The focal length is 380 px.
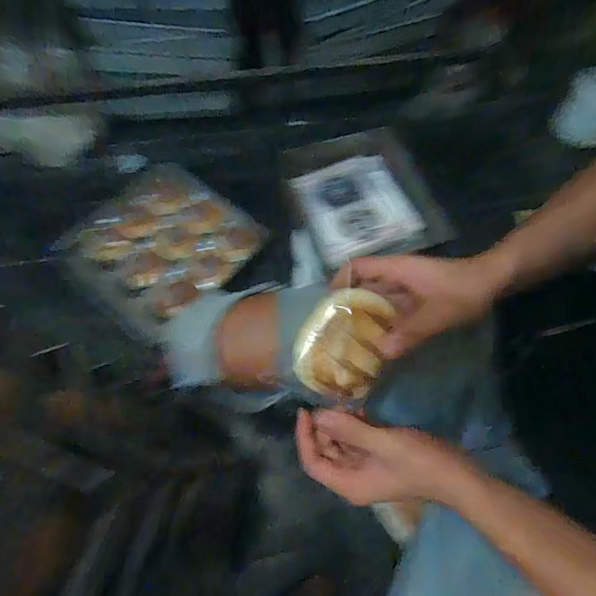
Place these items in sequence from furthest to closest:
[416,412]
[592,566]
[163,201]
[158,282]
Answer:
[163,201], [158,282], [416,412], [592,566]

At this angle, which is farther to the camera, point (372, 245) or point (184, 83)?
point (184, 83)

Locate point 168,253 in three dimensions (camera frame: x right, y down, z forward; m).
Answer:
(-0.373, -0.129, 1.106)

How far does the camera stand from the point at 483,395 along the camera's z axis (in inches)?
17.39

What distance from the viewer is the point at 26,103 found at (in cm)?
118.7

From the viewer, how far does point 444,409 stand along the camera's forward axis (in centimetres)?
45.2

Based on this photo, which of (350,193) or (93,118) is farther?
(93,118)

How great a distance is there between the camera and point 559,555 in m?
0.289

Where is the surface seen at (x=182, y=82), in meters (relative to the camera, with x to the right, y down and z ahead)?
(-0.352, -0.661, 1.173)

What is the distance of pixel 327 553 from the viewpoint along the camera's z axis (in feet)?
2.641

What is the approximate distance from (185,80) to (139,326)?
76.1cm

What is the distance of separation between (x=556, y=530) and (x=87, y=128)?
4.903 ft

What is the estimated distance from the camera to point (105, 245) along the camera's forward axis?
1074mm

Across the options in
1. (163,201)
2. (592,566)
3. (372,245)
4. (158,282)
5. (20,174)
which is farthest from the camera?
(20,174)

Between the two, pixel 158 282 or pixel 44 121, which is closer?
pixel 158 282

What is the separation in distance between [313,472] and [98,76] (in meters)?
1.302

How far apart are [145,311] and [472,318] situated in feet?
2.901

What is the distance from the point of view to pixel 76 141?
1.261 m

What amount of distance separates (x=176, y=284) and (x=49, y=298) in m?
0.422

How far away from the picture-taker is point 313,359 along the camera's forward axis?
31.6 centimetres

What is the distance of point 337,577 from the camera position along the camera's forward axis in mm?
771

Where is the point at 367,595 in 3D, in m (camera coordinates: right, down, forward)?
(0.136, 0.581, 0.749)

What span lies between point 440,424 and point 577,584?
18.6 cm
